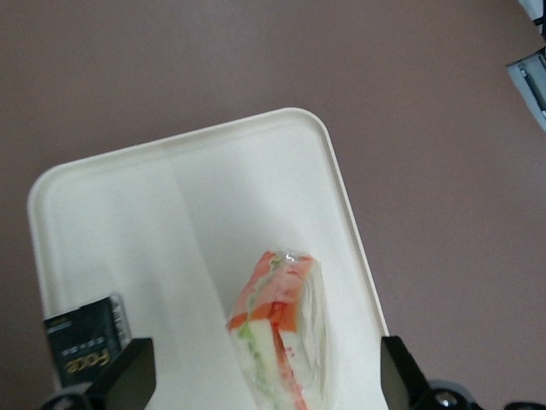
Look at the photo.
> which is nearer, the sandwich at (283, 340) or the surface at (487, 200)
The sandwich at (283, 340)
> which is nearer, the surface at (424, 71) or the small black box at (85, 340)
The small black box at (85, 340)
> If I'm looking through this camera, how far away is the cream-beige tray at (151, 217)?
~0.343 m
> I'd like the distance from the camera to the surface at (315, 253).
~0.332 m
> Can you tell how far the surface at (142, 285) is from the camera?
~0.332 m
